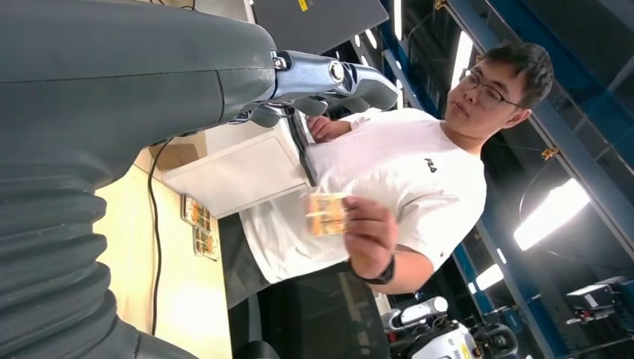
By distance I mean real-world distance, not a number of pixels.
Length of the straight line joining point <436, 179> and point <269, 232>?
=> approx. 395 mm
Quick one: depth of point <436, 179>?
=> approx. 686 mm
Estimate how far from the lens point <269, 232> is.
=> approx. 760 mm
